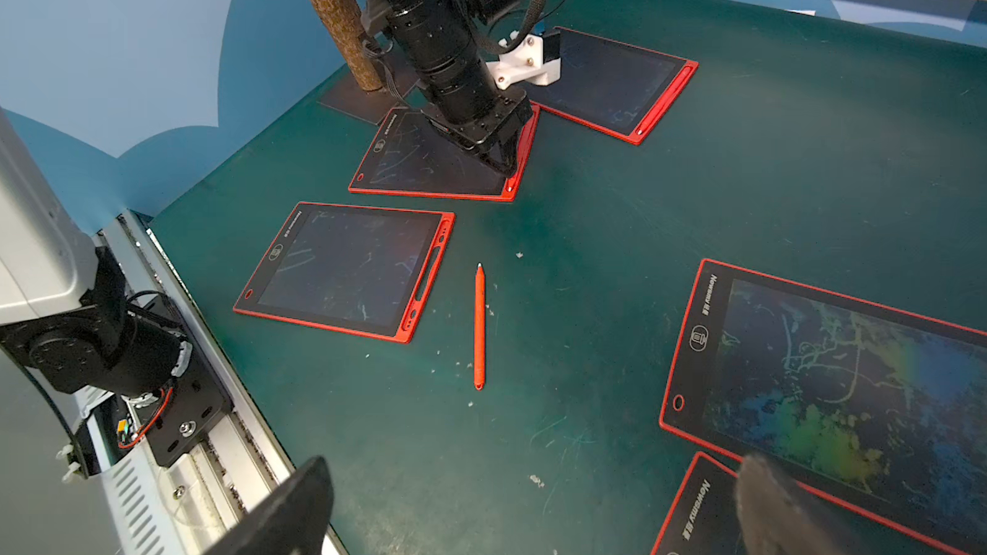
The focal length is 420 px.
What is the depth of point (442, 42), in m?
0.33
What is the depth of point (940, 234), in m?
0.35
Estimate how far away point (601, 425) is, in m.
0.33
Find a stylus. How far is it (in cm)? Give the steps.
Location: (480, 277)
Endpoints: (478, 389), (481, 264)
Span in the image = sqrt((481 - 478)**2 + (389 - 264)**2) = 125 px
True span ~ 11.6 cm
Depth = focal length * true span / span in the image = 420 * 11.6 / 125 = 39.0 cm
